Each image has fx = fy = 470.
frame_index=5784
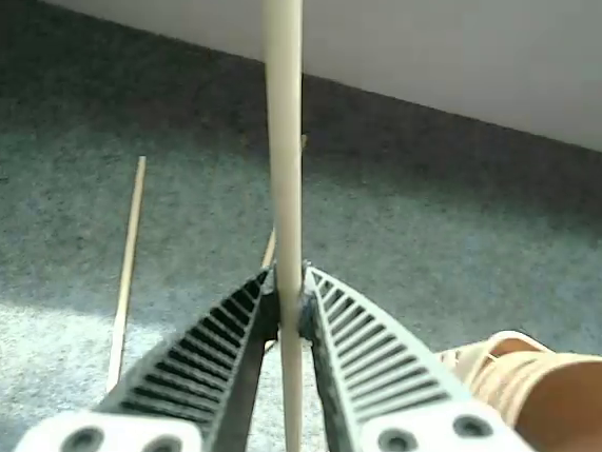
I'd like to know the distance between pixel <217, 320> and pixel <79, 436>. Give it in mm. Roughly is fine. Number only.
40

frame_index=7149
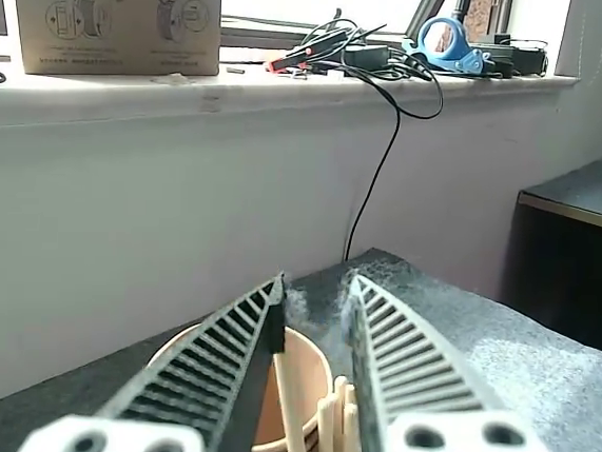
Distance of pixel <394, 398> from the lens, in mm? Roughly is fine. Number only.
87

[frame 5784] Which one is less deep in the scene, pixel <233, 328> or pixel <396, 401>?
pixel <396, 401>

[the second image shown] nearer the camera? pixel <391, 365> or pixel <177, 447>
pixel <177, 447>

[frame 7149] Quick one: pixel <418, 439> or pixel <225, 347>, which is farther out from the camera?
pixel <225, 347>

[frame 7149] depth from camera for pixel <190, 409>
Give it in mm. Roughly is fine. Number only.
89

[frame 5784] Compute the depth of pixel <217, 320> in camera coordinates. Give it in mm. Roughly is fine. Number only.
110

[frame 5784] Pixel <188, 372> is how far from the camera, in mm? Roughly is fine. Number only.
93

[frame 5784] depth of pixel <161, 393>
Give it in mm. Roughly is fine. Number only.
88

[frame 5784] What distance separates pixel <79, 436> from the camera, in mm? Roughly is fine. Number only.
74

